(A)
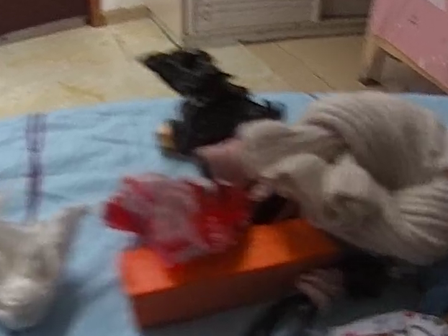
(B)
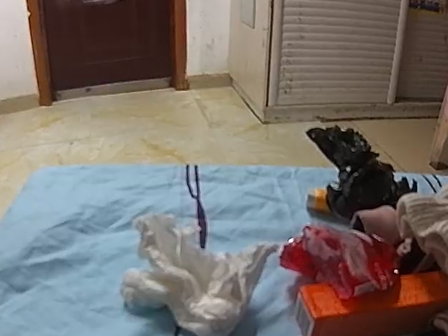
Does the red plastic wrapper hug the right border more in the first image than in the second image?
No

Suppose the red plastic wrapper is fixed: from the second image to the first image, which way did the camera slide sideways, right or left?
Right

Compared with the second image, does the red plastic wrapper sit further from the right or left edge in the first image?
Right

